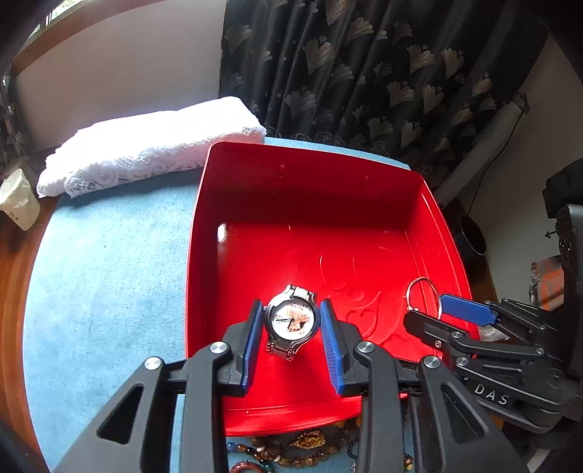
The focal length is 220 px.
Mirror this picture across its horizontal midline: is the white towel at (110, 153) now right or left of centre?
(a) left
(b) right
Answer:
a
If the image were mistakenly rotated a full 360 degrees, which side of centre would the white towel at (110, 153) land on, right or left?
(a) left
(b) right
Answer:
a
